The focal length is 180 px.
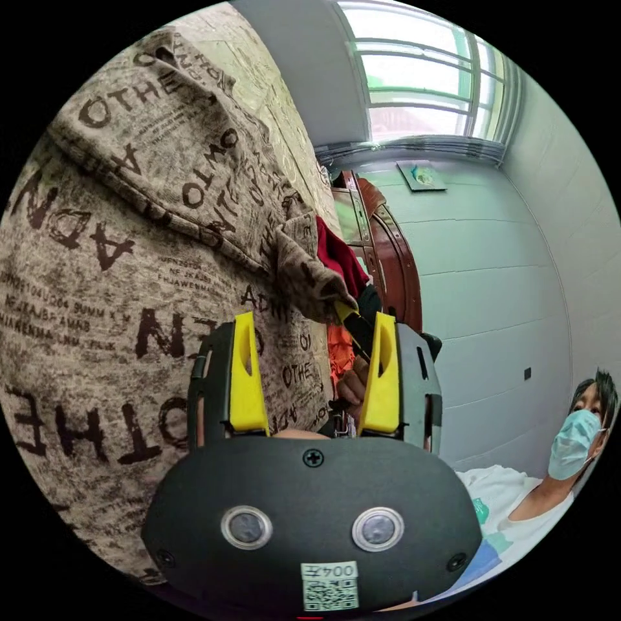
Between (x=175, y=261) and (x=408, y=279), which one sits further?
(x=408, y=279)

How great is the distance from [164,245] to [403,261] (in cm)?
172.7

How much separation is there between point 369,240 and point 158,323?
5.322 feet

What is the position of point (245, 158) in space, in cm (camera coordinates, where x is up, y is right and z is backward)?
(26.3, -11.5, -22.4)

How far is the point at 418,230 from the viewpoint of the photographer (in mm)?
1586

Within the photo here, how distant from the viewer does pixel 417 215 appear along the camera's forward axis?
5.325 ft

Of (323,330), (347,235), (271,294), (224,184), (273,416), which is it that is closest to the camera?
(224,184)

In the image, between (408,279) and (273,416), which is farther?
(408,279)

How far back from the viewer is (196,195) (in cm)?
13.2

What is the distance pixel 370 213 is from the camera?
1.645 metres

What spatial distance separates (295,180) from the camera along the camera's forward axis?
0.532 m

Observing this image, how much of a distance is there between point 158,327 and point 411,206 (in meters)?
2.333

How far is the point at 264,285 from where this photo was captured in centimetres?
27.4

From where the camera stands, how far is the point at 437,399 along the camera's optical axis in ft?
0.216

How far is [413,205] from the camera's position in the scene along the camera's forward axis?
165.9 centimetres

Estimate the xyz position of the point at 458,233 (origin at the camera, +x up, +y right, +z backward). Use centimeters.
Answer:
(89.3, 155.5, -147.0)

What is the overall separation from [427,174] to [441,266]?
1.448 m

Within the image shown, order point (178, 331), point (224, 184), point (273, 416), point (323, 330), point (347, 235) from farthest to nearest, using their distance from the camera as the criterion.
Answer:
1. point (347, 235)
2. point (323, 330)
3. point (273, 416)
4. point (224, 184)
5. point (178, 331)

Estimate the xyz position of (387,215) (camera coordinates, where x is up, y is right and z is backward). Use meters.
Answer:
(1.042, 0.759, -1.635)

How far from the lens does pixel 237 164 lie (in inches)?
7.51

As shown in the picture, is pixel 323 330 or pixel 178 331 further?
pixel 323 330

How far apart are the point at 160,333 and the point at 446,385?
71.65 inches

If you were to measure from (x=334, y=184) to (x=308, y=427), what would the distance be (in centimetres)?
233.0
